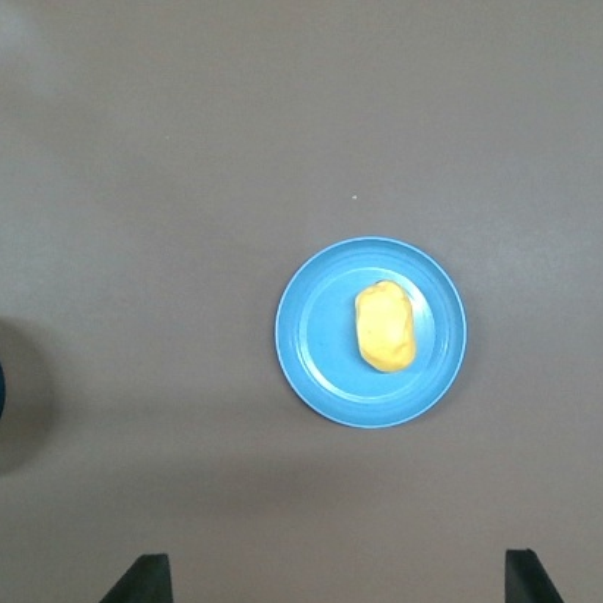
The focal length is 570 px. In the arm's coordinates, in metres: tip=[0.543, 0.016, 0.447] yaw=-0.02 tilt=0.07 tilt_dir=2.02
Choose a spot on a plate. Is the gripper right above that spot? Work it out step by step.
Plate: pixel (320, 374)
Where the gripper would land: (376, 389)
Error right in the picture ≈ -0.058 m
Error up in the picture ≈ 0.017 m
Picture right, in the arm's axes = (cos(yaw), sin(yaw)) = (cos(-0.02), sin(-0.02)) = (1.000, -0.020)
Picture up, in the arm's axes = (-sin(yaw), cos(yaw)) = (0.020, 1.000)
Move = error right * picture right + error up * picture up = -0.058 * (1.000, -0.020) + 0.017 * (0.020, 1.000) = (-0.058, 0.018) m
Goal = tip + move = (0.543, 0.016) + (-0.058, 0.018) = (0.485, 0.034) m
Distance to move = sqrt((-0.058)^2 + 0.018^2) = 0.061 m
Lined up (within 0.02 m)? 0.061 >= 0.02, so no
